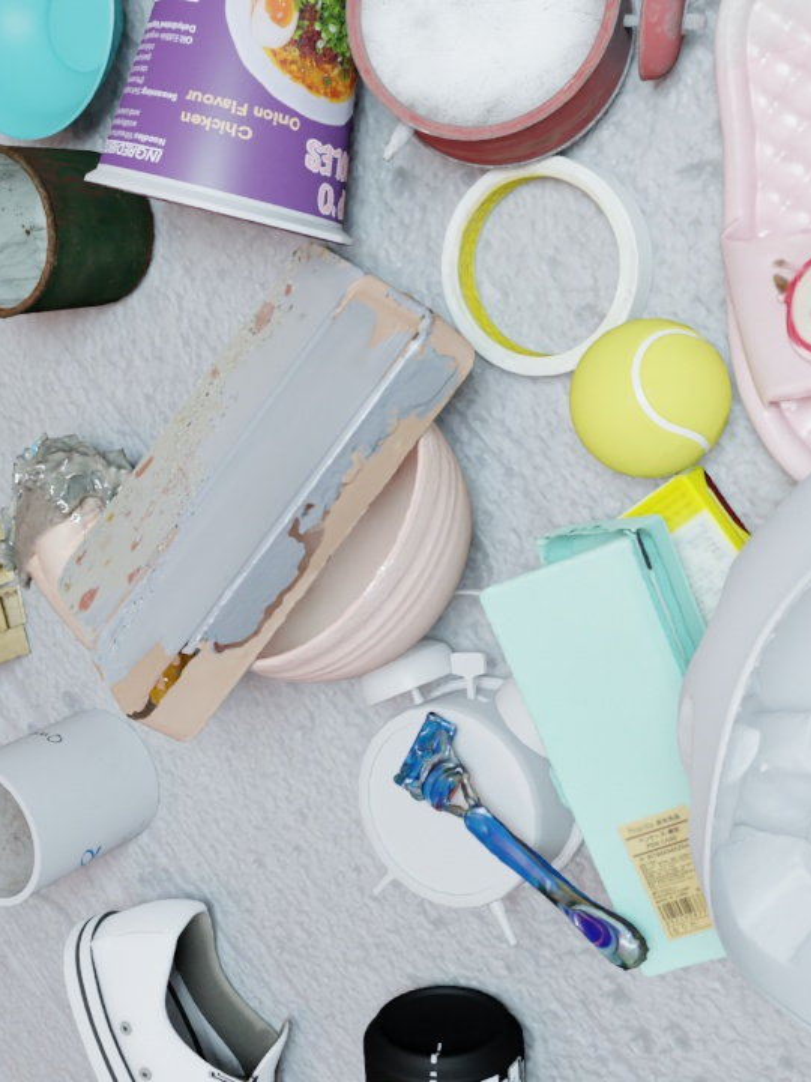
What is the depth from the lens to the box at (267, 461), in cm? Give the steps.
Edge pixels: (412, 298), (113, 700)
Real size across the view ≈ 22.8 cm
Apparent size = √((412 - 113)² + (700 - 298)²) = 501 px
Focal length ≈ 1380 px
Distance = focal length · real size / apparent size = 1380 · 22.8 / 501 = 62.8 cm
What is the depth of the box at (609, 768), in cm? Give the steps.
Edge pixels: (551, 533), (722, 957)
Real size across the view ≈ 18.9 cm
Apparent size = √((722 - 551)² + (957 - 533)²) = 457 px
Distance = focal length · real size / apparent size = 1380 · 18.9 / 457 = 57.1 cm
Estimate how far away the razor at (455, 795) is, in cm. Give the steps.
Edge pixels: (413, 741), (638, 967)
Real size across the view ≈ 13.7 cm
Apparent size = √((638 - 413)² + (967 - 741)²) = 319 px
Distance = focal length · real size / apparent size = 1380 · 13.7 / 319 = 59.3 cm
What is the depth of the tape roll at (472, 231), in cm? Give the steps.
Edge pixels: (545, 158), (545, 376)
Real size across the view ≈ 9.5 cm
Apparent size = 376 - 158 = 218 px
Distance = focal length · real size / apparent size = 1380 · 9.5 / 218 = 60.1 cm
